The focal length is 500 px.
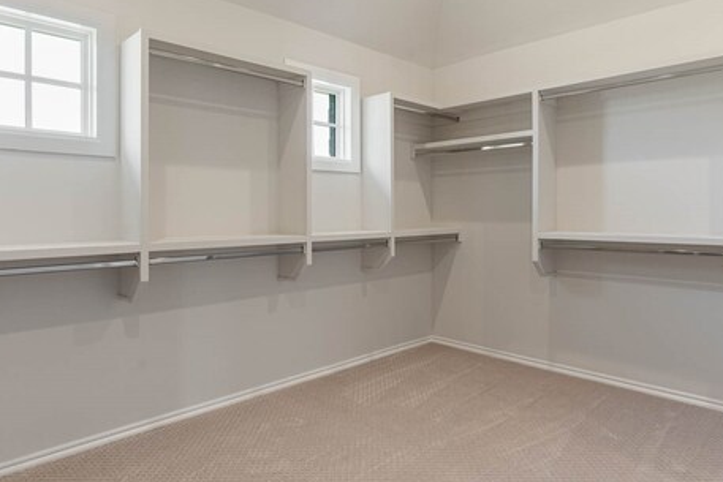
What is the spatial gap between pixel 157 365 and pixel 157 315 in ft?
0.88

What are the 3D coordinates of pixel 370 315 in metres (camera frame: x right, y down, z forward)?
(0.06, 0.55, 3.85)

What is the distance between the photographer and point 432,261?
4.38 metres

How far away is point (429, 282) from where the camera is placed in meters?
4.38

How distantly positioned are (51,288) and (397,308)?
2.56m

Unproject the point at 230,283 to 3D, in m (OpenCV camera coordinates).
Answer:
(-0.78, 0.25, 2.92)

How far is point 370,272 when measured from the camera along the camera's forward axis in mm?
3827

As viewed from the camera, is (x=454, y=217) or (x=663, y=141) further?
(x=454, y=217)

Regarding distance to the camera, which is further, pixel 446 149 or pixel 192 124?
pixel 446 149

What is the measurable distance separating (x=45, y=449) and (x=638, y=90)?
3.84 meters

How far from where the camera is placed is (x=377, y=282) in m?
3.90

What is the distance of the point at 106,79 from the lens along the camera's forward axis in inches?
90.6

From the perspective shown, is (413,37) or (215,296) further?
(413,37)

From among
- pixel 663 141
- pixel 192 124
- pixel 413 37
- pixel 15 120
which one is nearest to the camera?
pixel 15 120

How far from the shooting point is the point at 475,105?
3.84 m

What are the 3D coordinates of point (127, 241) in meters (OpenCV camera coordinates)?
(-1.12, 0.00, 2.32)

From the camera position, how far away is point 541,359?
150 inches

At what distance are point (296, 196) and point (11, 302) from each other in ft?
5.04

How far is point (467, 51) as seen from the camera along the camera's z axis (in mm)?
4044

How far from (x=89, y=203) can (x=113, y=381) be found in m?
0.90

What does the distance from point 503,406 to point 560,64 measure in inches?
92.0

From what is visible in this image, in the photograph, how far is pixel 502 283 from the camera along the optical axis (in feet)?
13.0

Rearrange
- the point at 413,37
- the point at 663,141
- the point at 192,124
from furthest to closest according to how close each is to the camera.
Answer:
the point at 413,37, the point at 663,141, the point at 192,124
